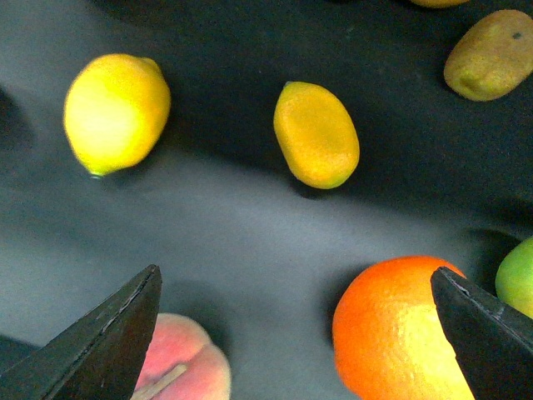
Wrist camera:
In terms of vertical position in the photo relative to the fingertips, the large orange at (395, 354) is further down.
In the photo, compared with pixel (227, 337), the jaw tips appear higher.
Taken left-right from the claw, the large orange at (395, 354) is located 0.06 meters to the right.
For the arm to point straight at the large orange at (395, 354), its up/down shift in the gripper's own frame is 0.08 meters down.
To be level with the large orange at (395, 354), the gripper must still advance 0.03 meters.
